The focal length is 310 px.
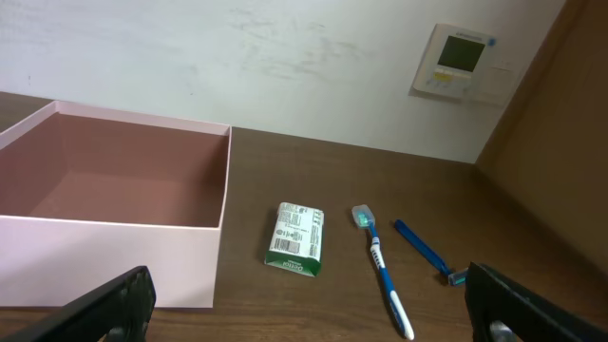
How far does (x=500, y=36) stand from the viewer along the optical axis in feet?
1.898

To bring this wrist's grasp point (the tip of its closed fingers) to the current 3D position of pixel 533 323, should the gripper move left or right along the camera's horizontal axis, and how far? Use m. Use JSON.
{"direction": "right", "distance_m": 0.051}

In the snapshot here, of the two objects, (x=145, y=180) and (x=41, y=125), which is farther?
(x=145, y=180)

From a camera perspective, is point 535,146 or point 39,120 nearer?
point 39,120

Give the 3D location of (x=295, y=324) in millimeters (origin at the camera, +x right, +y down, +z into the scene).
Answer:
(-5, 137, 273)

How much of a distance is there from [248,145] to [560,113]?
1.877ft

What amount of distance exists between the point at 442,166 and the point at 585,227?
0.836 ft

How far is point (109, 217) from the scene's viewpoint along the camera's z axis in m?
0.332

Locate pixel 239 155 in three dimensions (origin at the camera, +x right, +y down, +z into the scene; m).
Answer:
(-0.103, -0.025, 0.518)

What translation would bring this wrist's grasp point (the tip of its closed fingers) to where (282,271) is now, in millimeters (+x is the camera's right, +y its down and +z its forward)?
(-19, 71, 228)

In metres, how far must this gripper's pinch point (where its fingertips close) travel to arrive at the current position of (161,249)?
0.163

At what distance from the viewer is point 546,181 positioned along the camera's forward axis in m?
0.567

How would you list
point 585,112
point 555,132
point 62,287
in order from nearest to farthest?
point 62,287 < point 585,112 < point 555,132

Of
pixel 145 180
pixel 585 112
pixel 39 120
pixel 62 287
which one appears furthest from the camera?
pixel 585 112

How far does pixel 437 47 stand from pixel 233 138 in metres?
0.416

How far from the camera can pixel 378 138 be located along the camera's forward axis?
0.667 m

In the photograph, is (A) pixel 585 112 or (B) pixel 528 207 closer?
(A) pixel 585 112

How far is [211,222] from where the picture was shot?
35.9 centimetres

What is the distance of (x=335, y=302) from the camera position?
0.303 metres

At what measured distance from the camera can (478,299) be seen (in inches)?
3.44

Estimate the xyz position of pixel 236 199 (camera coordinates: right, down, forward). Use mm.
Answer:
(-86, 40, 409)

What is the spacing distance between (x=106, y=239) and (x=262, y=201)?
225 mm

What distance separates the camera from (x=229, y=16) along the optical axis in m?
0.516

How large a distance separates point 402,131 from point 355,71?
0.568 feet

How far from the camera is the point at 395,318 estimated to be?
30.1 cm

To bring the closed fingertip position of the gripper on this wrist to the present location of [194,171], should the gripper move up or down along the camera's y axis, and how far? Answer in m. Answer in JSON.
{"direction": "up", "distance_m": 0.033}

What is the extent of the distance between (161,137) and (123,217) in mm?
102
